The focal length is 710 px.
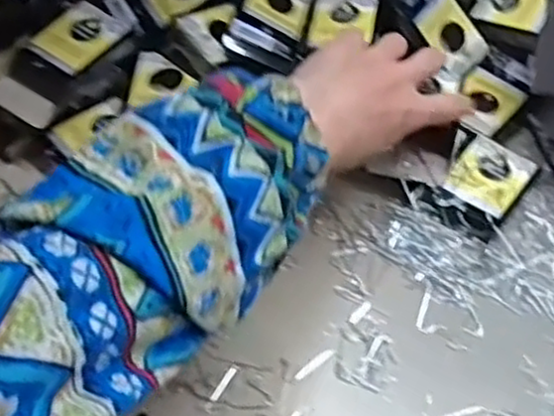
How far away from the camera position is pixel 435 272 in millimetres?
465

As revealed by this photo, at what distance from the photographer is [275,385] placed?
1.377 ft

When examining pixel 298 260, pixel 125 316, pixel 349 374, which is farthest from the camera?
pixel 298 260

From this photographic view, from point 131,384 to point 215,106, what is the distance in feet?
0.399

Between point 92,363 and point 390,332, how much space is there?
0.228m

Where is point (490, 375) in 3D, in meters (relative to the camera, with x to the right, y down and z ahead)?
(0.122, 0.094, 0.423)

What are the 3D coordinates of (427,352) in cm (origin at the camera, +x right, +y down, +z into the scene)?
(8.8, 8.3, 43.1)

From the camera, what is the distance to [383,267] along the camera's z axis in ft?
1.537

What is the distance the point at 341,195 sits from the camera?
19.98 inches

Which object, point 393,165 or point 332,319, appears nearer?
point 332,319

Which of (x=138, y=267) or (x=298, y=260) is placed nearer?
(x=138, y=267)

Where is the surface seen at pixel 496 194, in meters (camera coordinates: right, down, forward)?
(0.147, -0.010, 0.478)

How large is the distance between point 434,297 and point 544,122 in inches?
7.42

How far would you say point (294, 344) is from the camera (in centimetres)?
43.6

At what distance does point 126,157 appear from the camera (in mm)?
298

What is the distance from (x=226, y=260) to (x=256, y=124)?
0.066m

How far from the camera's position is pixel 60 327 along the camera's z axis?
0.241 metres

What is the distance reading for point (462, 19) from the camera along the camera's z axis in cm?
56.2

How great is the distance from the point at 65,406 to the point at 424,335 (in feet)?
0.819

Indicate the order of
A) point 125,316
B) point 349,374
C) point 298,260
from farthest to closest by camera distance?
point 298,260, point 349,374, point 125,316

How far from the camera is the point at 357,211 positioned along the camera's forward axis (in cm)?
49.4

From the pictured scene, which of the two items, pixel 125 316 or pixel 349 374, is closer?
pixel 125 316

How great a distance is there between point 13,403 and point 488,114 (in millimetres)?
409
